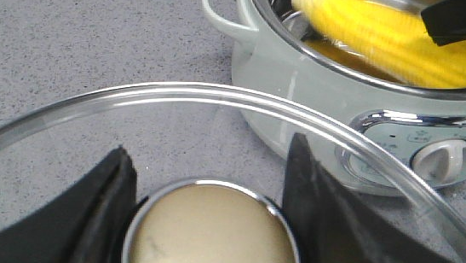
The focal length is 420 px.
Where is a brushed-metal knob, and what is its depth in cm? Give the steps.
Location: (212, 248)
Edges: (123, 245), (296, 245)
Apparent size = 296 − 123 = 173 px
Real size ≈ 4.0 cm
Distance = focal length × real size / apparent size = 420 × 4.0 / 173 = 9.7 cm
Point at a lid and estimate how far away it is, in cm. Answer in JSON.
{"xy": [201, 158], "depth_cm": 37.0}
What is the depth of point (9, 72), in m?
0.43
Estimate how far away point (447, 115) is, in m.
0.26
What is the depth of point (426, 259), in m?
0.07
